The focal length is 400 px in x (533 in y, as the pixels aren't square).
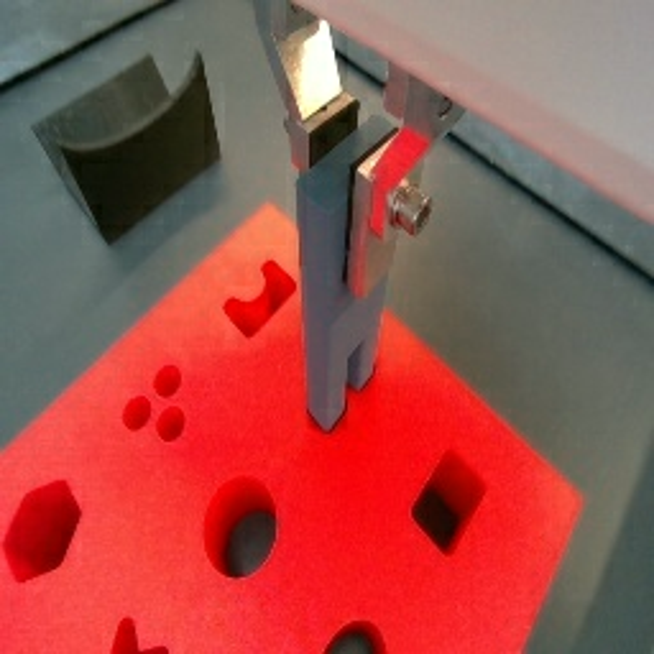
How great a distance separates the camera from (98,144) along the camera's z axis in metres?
0.29

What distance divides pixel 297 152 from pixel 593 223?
0.31m

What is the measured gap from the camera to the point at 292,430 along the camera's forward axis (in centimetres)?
21.0

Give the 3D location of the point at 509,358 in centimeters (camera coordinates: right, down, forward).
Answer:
(13.6, 1.6, 28.4)

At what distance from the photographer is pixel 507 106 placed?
0.208 ft

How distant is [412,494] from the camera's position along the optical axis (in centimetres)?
19.6

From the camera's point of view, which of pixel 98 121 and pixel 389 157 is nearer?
pixel 389 157

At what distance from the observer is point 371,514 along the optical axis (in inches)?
7.54

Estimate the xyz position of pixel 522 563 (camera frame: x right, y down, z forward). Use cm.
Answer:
(9.3, 8.0, 18.2)

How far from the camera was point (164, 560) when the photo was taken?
0.600 feet

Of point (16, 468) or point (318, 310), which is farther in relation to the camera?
point (16, 468)

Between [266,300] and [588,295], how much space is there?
24.7cm

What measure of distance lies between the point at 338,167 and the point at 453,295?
0.680ft

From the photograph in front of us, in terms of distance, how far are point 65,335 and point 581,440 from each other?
366 mm

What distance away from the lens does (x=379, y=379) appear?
0.22 meters

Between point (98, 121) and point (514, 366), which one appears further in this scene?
point (98, 121)

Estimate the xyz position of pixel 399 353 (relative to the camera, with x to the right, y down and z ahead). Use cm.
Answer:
(4.6, 1.0, 22.9)

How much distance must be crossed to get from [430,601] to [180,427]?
0.471ft

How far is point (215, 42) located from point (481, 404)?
42.9 cm

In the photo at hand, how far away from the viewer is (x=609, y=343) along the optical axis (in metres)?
0.29

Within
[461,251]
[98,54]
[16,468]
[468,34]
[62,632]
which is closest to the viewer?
[468,34]

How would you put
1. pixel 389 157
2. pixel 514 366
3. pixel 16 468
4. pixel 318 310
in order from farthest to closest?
pixel 514 366, pixel 16 468, pixel 318 310, pixel 389 157

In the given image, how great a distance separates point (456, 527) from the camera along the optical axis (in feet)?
0.74
